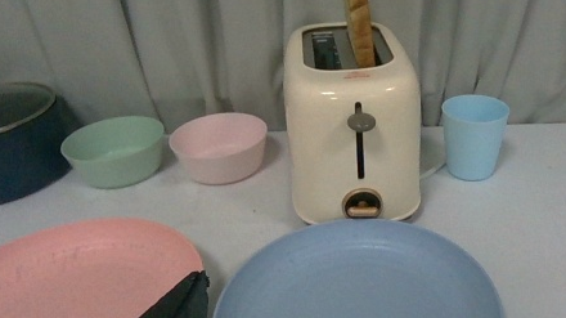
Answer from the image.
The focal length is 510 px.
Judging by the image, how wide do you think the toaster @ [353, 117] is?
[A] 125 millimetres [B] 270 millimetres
A

